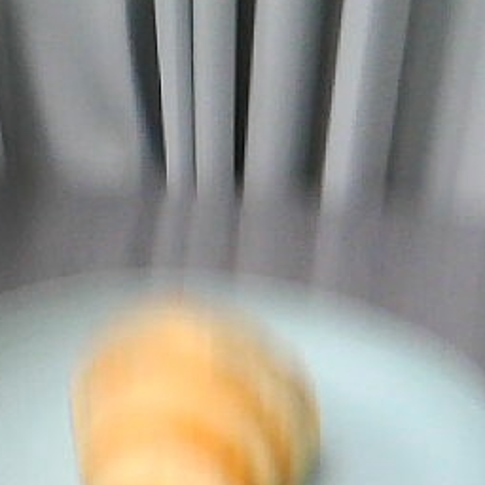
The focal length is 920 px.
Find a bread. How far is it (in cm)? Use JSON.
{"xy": [196, 419], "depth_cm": 26.8}
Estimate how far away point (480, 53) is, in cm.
65.5
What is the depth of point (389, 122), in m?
0.671
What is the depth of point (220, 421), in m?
0.270
